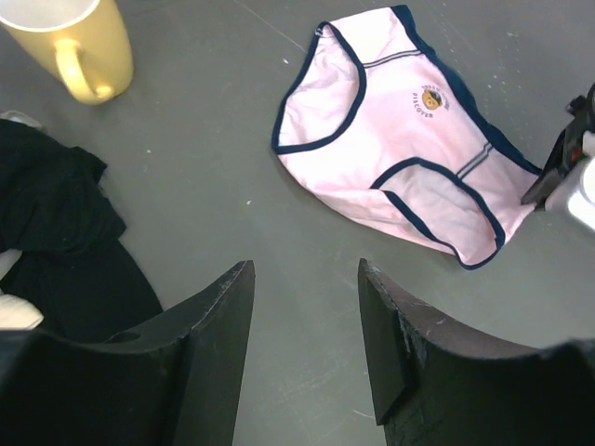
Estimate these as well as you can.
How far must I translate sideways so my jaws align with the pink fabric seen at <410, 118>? Right by 11.0 centimeters
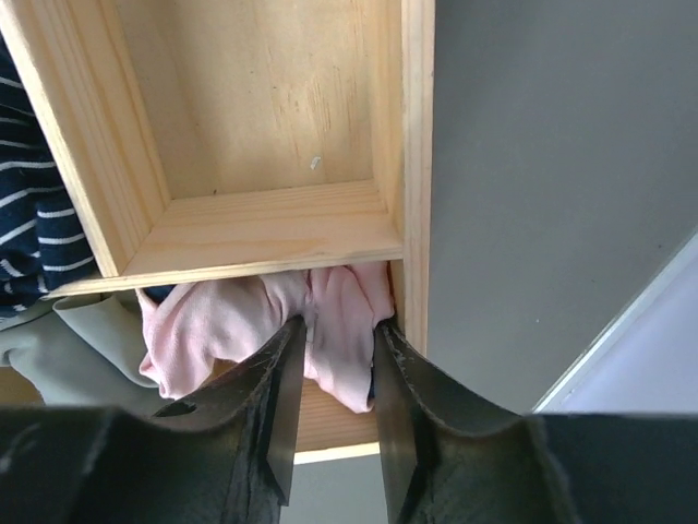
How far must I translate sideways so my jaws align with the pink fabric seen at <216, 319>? Left by 3.5 centimeters
